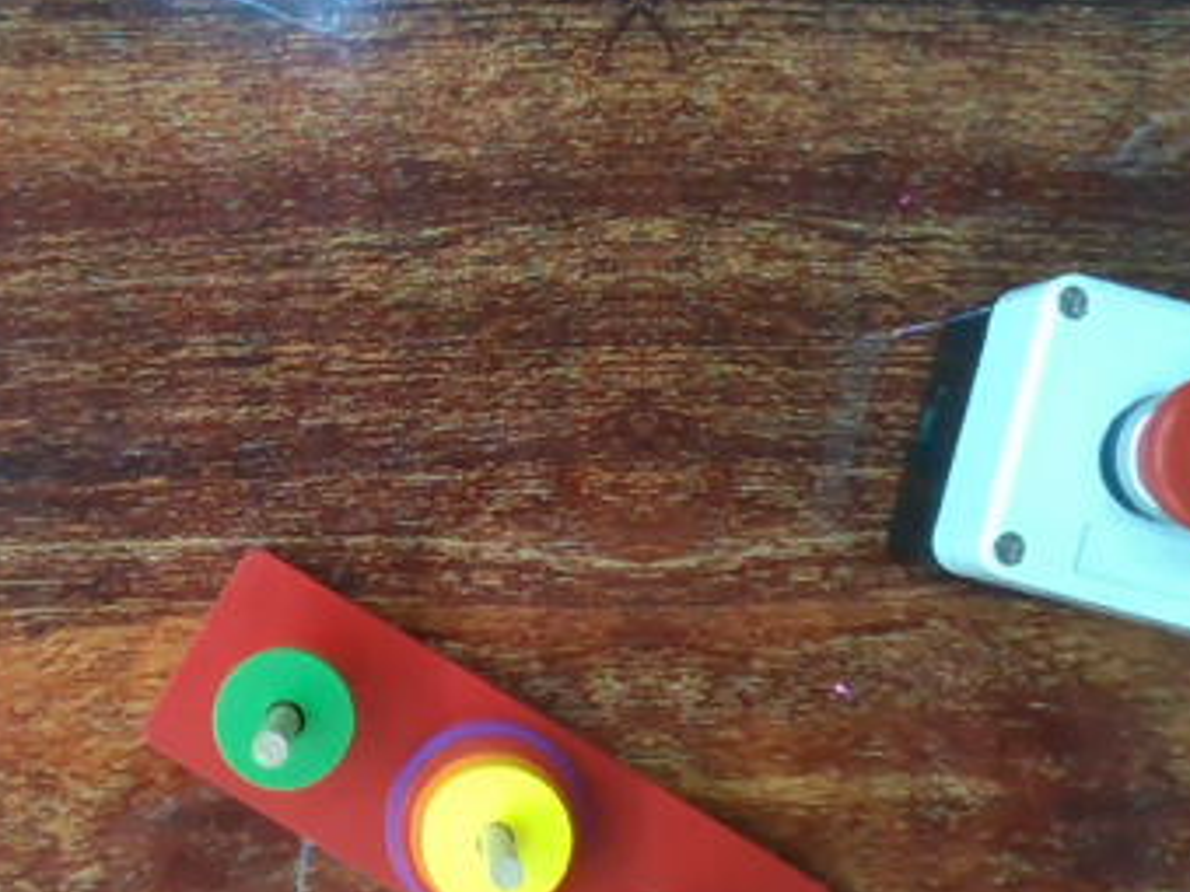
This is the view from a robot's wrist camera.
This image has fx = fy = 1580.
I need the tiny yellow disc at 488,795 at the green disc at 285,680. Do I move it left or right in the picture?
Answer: left
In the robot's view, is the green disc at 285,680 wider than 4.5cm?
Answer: nope
